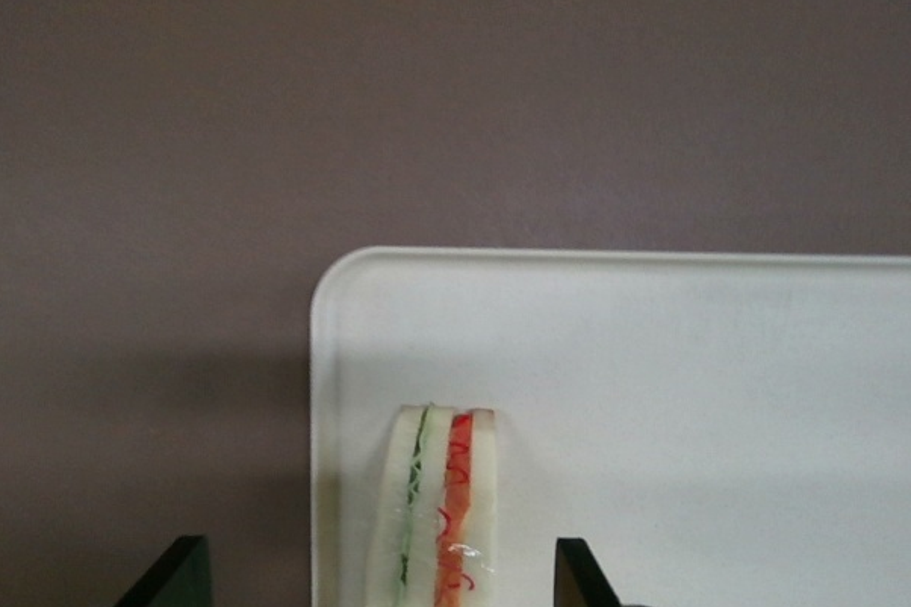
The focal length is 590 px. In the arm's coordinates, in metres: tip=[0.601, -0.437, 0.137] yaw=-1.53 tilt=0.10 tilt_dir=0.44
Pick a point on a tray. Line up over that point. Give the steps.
Tray: at (704, 409)
Going straight down, the gripper lands at: (411, 457)
Gap right in the picture ≈ 0.143 m
Gap up in the picture ≈ 0.016 m
Picture right, in the arm's axes = (cos(yaw), sin(yaw)) = (cos(-1.53), sin(-1.53)) = (0.041, -0.999)
Picture up, in the arm's axes = (-sin(yaw), cos(yaw)) = (0.999, 0.041)
Move = gap right · picture right + gap up · picture up = 0.143 · (0.041, -0.999) + 0.016 · (0.999, 0.041) = (0.022, -0.142) m
Target = tip + move = (0.601, -0.437) + (0.022, -0.142) = (0.623, -0.579) m
Distance to move = √(0.022² + (-0.142)²) = 0.144 m
Lined up before moving (within 0.02 m)? 0.144 ≥ 0.02, so no
